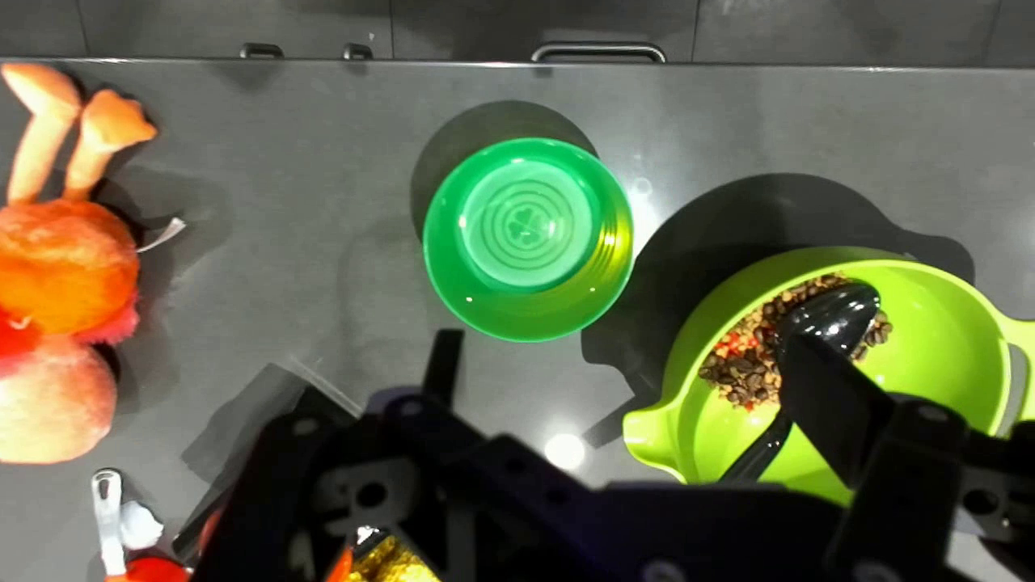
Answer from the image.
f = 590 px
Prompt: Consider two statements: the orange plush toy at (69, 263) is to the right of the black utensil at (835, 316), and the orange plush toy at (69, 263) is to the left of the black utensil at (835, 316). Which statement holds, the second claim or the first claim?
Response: The second claim.

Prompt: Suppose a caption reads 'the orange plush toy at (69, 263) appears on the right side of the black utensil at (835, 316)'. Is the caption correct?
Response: No.

